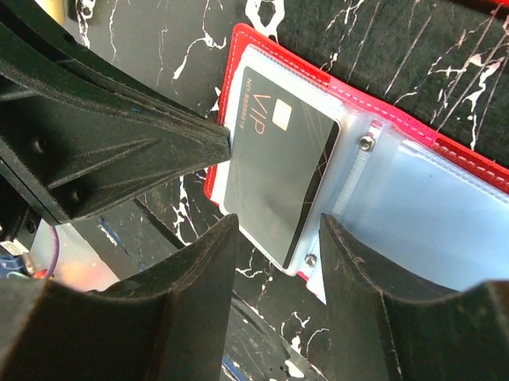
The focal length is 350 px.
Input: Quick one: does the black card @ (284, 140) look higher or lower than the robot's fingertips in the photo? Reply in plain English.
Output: In the photo, the black card @ (284, 140) appears higher than the robot's fingertips.
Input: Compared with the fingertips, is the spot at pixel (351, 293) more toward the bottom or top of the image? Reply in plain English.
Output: The spot at pixel (351, 293) is nearer the bottom of the image than the fingertips.
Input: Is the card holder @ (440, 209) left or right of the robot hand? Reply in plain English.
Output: Right, that's it.
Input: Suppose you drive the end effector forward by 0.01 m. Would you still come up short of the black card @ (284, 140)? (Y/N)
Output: Y.
